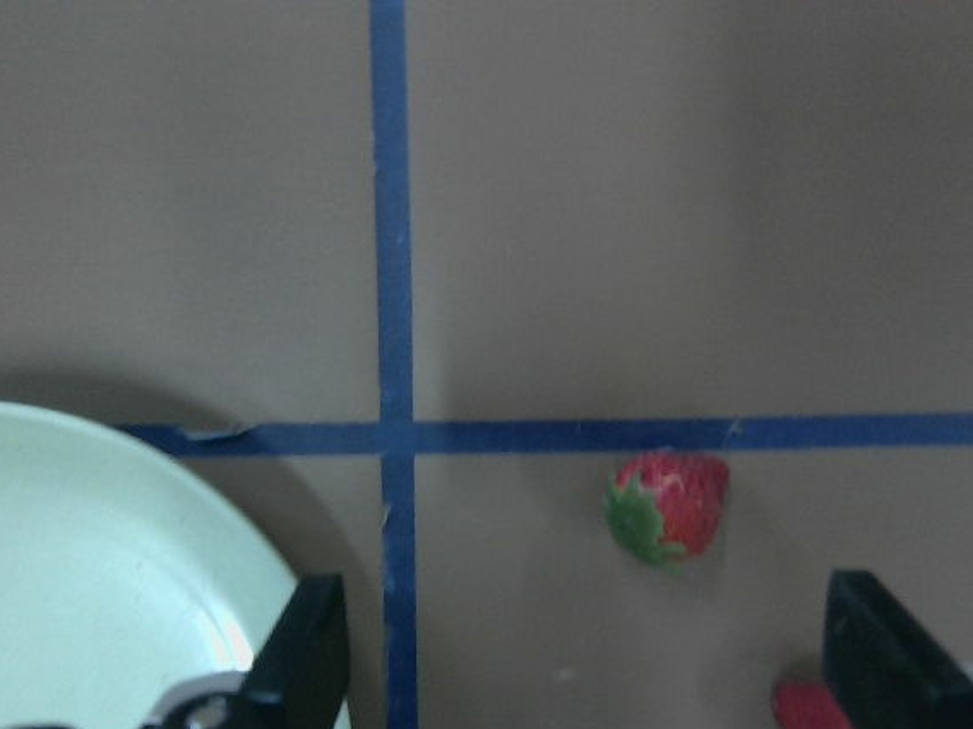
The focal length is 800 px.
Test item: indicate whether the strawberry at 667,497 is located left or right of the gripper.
Right
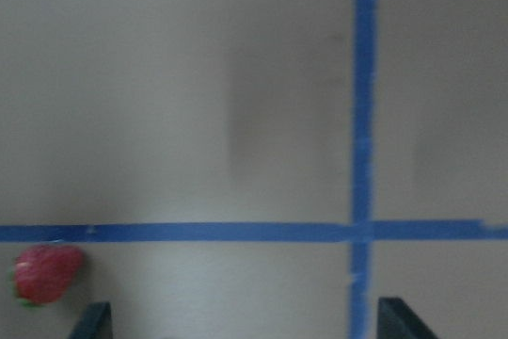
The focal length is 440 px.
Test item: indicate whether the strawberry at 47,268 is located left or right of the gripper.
Left
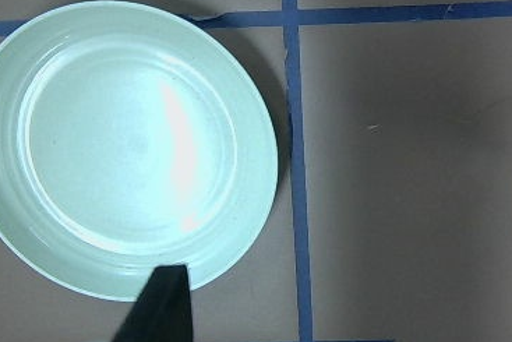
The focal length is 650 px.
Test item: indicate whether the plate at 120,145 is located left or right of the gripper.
Left
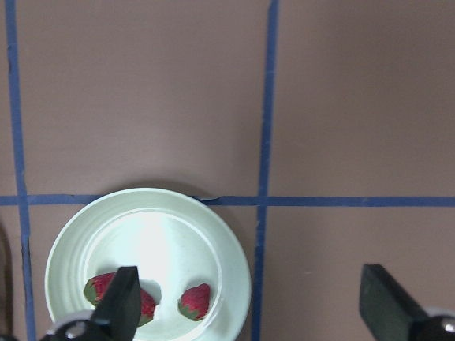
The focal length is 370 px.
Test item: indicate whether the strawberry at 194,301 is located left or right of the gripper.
Left
